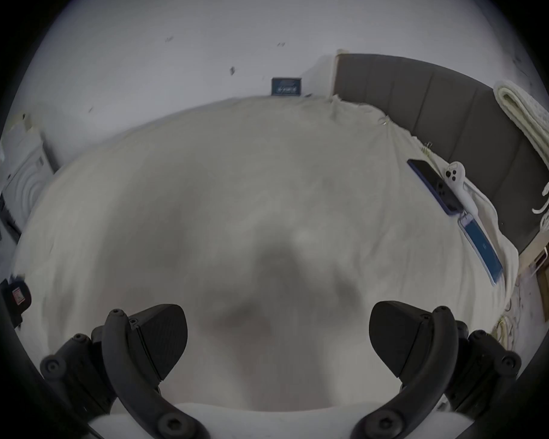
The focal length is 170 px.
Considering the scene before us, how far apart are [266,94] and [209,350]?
1.103m

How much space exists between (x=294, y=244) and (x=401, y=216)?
0.166 m

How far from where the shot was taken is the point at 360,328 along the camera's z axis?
122 millimetres

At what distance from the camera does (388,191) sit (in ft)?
0.769

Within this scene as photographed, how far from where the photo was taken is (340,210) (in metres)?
0.211

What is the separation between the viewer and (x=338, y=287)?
5.90 inches

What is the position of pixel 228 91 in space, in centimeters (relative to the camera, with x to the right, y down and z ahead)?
(-26.7, -72.0, 76.5)

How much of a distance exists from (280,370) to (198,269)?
0.123 metres

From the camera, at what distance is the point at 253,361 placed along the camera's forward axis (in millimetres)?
108

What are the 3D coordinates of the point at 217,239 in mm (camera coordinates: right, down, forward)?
(-63, 22, 184)

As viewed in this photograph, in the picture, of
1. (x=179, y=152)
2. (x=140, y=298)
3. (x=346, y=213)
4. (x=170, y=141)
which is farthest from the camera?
(x=170, y=141)

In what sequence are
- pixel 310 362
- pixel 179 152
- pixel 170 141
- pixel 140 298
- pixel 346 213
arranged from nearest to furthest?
pixel 310 362 < pixel 140 298 < pixel 346 213 < pixel 179 152 < pixel 170 141

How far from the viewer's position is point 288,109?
51.1cm

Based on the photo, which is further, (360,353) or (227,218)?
(227,218)

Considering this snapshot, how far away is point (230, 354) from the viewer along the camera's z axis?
11.1 centimetres

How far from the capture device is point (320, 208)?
0.212m

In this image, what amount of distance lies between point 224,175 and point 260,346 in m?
0.233

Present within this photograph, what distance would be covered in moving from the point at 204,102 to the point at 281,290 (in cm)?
104.4

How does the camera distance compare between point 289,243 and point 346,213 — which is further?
point 346,213

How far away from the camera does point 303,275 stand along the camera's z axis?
0.521 ft

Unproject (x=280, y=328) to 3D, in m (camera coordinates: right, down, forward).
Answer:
(0.005, 0.094, 0.128)

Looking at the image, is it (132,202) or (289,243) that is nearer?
(289,243)

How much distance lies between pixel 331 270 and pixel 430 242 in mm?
163
